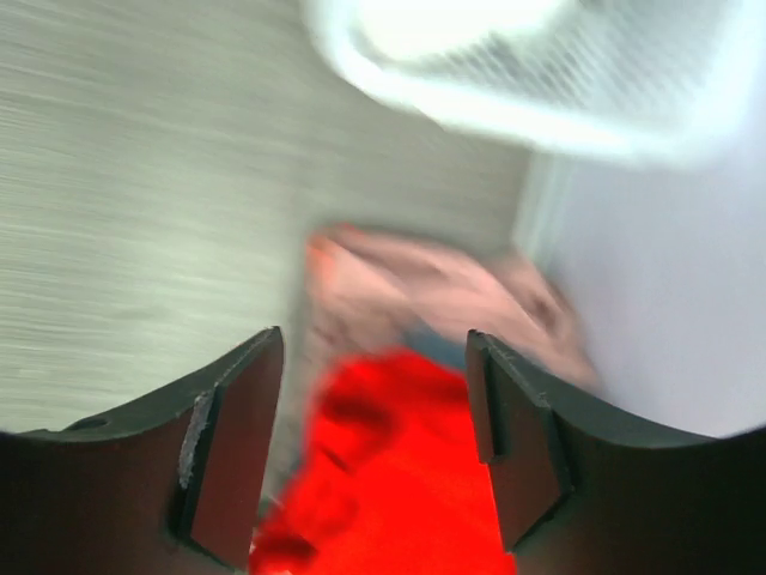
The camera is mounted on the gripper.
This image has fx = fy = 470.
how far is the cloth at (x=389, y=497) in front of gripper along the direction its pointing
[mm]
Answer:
23
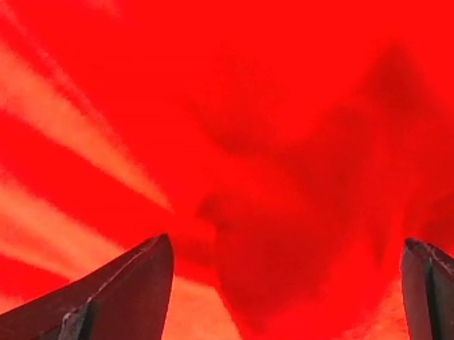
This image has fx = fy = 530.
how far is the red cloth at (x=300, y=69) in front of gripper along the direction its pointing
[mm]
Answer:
26
